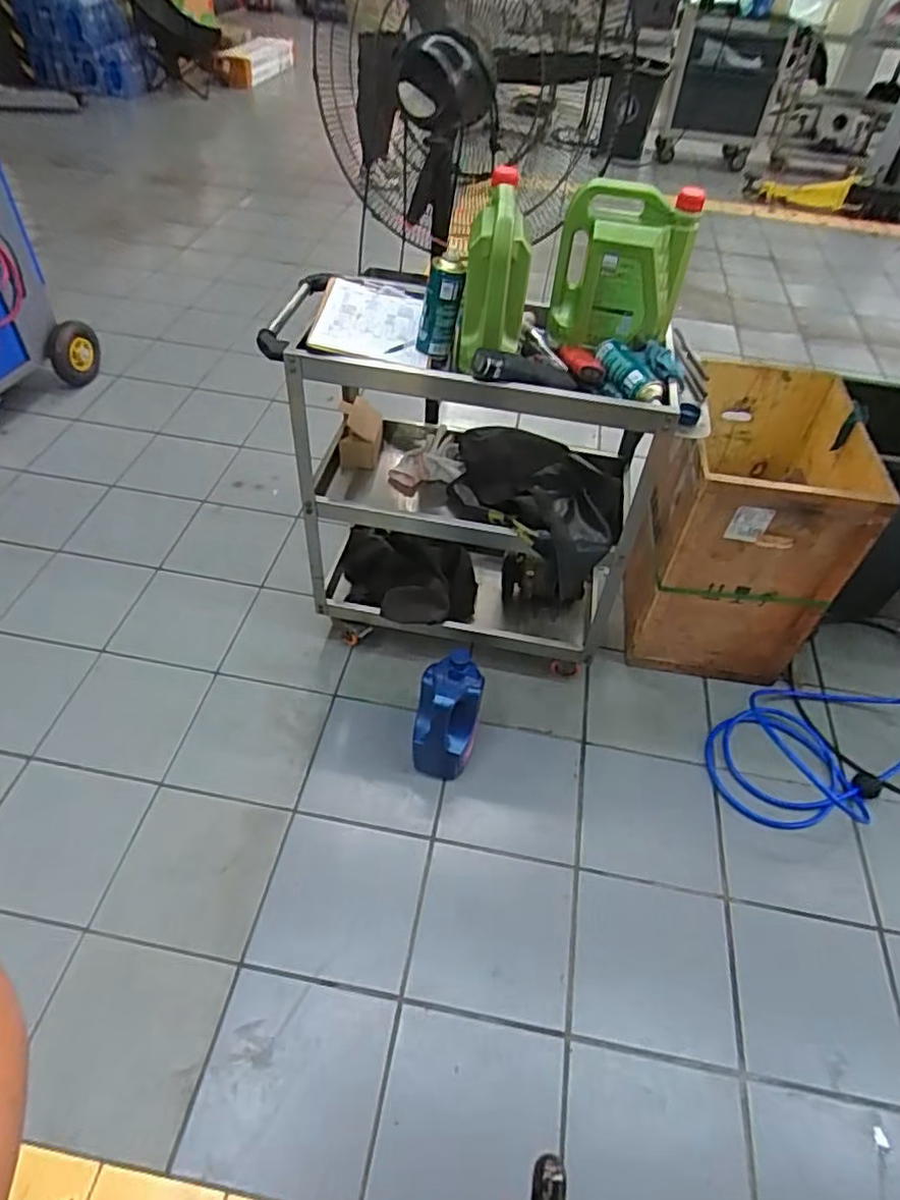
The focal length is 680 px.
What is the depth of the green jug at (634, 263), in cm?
124.3
